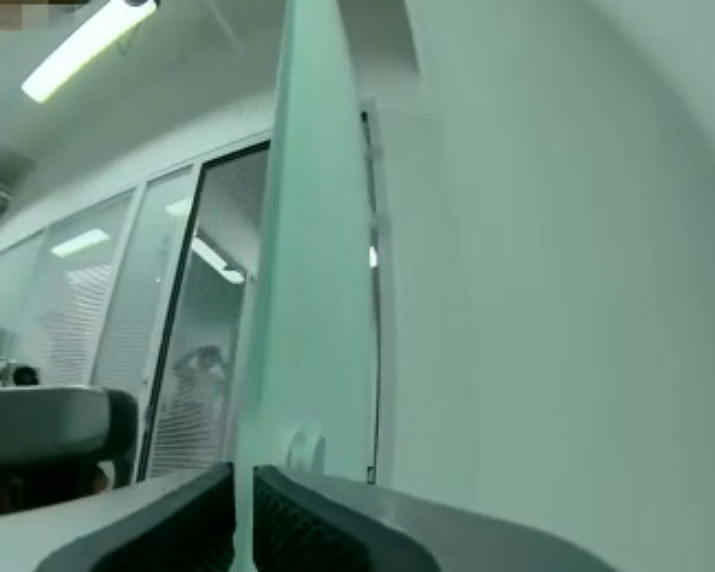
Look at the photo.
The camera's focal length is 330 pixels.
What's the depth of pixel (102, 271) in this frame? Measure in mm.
~1376 mm

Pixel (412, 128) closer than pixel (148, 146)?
Yes

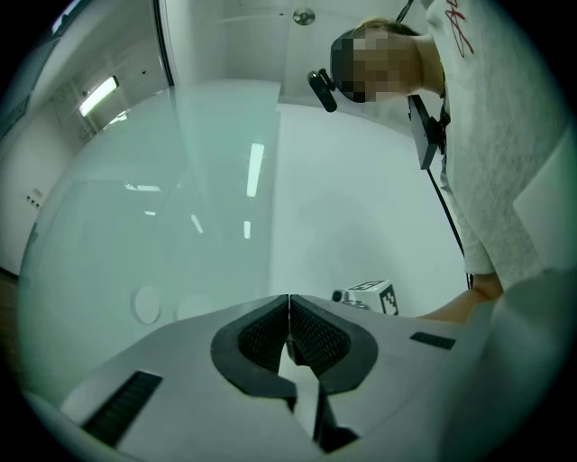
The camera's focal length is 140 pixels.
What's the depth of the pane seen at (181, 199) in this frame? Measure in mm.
~420 mm

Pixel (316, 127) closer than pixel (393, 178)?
No

